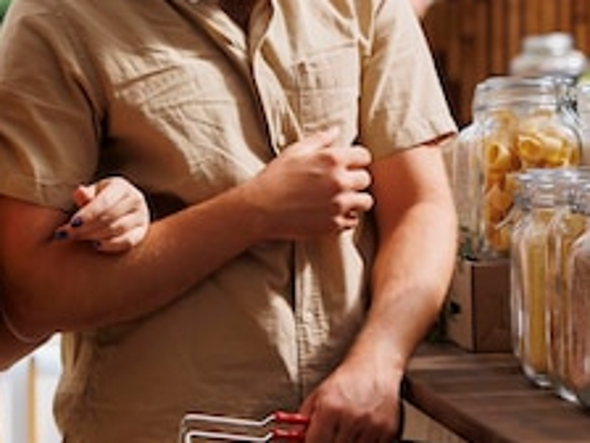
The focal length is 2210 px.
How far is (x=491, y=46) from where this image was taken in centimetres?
1145

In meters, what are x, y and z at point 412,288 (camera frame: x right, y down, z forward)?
(0.13, 0.07, 2.44)

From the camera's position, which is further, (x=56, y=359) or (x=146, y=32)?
(x=56, y=359)

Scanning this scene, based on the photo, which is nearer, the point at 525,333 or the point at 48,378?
the point at 525,333

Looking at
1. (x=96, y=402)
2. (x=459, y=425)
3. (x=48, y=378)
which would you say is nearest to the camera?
(x=459, y=425)

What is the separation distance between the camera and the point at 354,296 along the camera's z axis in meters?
2.48

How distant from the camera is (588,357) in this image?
2.00m

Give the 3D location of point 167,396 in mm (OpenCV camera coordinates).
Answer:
(-139, 191, 2418)

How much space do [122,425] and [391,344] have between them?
311mm

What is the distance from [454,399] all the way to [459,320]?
48cm

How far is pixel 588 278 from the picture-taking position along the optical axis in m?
2.03

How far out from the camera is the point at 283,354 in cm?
242

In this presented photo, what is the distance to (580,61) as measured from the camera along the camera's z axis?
675cm

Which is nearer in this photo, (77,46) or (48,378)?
(77,46)

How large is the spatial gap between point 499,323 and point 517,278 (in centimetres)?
28

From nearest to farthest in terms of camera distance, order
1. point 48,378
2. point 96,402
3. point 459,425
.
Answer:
point 459,425 → point 96,402 → point 48,378

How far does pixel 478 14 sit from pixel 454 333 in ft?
29.2

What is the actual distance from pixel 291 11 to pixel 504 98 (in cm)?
30

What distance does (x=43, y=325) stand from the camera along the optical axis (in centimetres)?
236

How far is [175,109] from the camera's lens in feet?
7.95

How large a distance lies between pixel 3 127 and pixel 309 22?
0.38 meters

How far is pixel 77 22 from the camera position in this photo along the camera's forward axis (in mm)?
2440

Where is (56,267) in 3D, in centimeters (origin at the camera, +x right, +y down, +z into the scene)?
(-25, 5, 234)
